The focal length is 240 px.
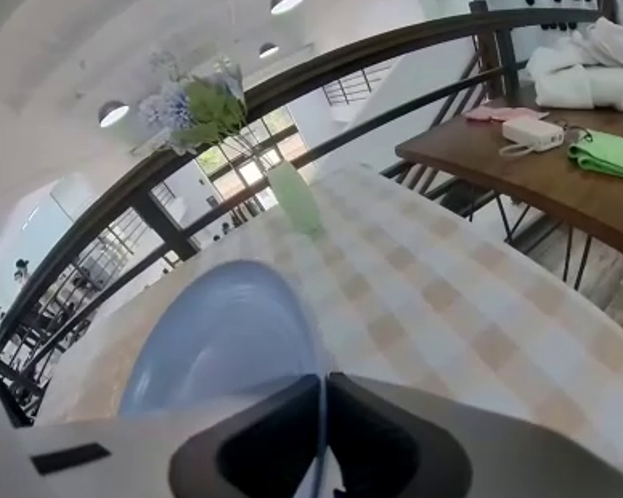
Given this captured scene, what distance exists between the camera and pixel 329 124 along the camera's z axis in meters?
6.354

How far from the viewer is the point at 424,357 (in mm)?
178

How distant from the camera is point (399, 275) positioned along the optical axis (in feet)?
0.840

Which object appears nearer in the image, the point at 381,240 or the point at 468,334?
the point at 468,334

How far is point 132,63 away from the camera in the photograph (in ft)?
11.285

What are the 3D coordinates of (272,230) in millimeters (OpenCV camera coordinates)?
(-80, -38, 489)

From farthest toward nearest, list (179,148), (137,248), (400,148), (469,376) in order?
1. (137,248)
2. (400,148)
3. (179,148)
4. (469,376)

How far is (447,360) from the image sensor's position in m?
0.166

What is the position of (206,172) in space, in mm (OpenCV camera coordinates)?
(-2934, -2130, 6392)

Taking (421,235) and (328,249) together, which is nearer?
(421,235)

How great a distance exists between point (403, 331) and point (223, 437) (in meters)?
0.185

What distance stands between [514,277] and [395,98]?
236.9cm

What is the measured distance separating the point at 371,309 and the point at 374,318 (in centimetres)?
1.3

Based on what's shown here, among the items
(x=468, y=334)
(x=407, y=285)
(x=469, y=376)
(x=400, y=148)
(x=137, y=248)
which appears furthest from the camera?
(x=137, y=248)

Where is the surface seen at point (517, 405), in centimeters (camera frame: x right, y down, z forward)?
(14.0, 10.7, 11.5)

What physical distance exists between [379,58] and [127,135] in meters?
6.532

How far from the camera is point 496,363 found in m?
0.144

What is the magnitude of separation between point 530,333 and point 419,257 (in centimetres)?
13.8

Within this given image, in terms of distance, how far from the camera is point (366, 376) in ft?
0.619

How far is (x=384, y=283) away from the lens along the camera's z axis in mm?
258

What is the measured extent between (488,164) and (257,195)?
1.959ft

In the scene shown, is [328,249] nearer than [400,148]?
Yes

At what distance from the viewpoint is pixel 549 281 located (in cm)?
16.1
